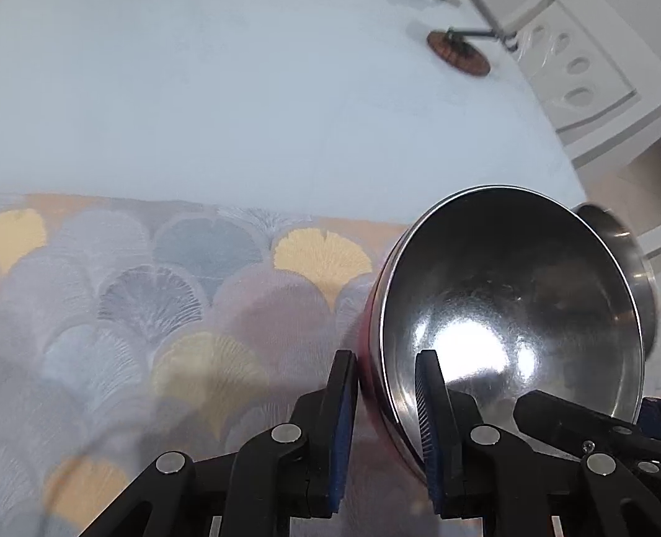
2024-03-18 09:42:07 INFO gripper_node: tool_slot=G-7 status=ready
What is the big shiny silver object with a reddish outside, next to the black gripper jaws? a metal bowl
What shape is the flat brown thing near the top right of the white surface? round, like a disc
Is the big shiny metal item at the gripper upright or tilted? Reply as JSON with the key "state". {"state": "tilted"}
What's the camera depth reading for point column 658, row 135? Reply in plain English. It's roughly 99.9 centimeters from the lens.
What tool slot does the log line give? G-7
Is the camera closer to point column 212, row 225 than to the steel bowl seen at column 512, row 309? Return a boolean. false
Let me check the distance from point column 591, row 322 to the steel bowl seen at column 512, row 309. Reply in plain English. roughly 3.9 centimeters
